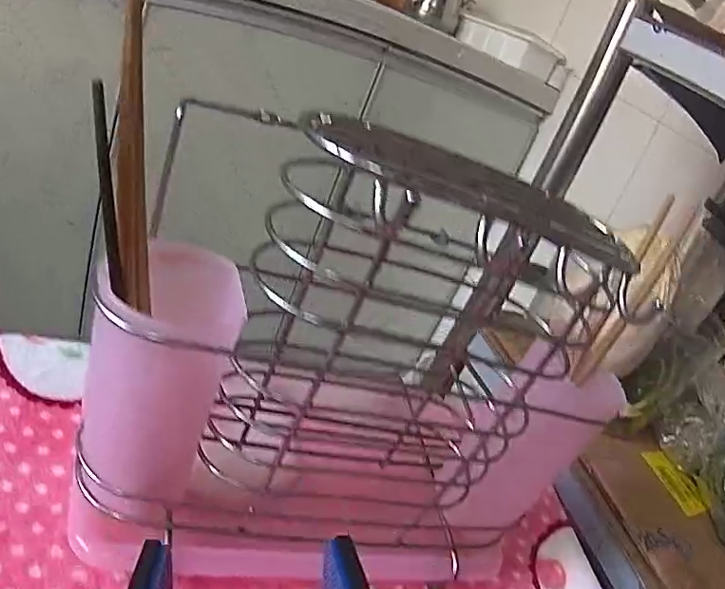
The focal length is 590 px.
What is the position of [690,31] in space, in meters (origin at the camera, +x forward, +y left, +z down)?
(0.452, -0.315, -0.258)

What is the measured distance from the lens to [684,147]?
860 mm

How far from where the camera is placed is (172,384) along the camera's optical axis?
8.43 inches

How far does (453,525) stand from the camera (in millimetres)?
327

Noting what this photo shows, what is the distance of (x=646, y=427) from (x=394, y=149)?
0.52 metres

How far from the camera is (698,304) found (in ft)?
2.11

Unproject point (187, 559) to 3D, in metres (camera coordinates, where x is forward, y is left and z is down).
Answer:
(0.259, 0.084, 0.130)

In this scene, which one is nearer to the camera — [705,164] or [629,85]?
[705,164]

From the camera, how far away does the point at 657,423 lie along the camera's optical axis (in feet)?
1.94

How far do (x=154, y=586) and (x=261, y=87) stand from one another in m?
0.90

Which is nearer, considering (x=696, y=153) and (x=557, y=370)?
(x=557, y=370)

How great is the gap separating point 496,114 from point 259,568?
39.47 inches

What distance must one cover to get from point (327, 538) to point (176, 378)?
14.4 centimetres

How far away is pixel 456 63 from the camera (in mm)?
991

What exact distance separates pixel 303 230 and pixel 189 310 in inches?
34.26

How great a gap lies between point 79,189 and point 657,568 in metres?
0.92

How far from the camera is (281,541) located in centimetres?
28.7

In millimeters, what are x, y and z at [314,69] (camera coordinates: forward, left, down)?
(909, 65, -368)

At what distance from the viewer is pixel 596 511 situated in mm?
475

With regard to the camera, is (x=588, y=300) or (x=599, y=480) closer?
(x=588, y=300)

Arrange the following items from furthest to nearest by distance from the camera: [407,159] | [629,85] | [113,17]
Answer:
1. [629,85]
2. [113,17]
3. [407,159]

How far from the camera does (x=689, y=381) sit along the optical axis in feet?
1.89

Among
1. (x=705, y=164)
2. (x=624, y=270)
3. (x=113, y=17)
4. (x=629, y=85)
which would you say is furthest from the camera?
(x=629, y=85)
